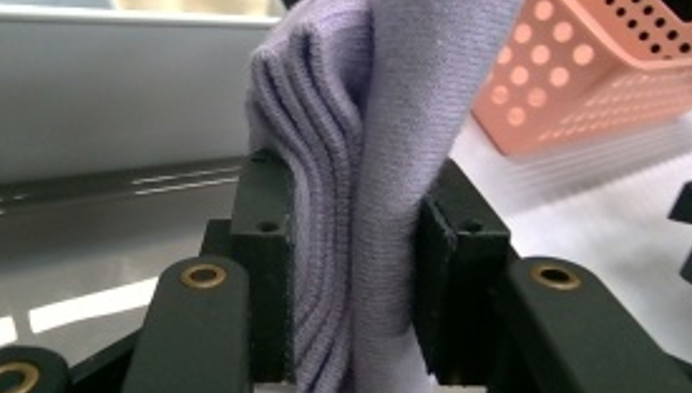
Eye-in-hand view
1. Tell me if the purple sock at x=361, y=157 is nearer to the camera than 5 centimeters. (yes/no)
No
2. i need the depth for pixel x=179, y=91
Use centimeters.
Roughly 15.5 centimeters
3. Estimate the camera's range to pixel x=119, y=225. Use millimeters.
Roughly 175 millimeters
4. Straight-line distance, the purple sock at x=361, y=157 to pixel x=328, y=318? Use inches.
Roughly 1.2 inches
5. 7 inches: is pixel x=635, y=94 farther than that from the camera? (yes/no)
Yes
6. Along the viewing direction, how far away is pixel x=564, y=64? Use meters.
Roughly 0.281 meters
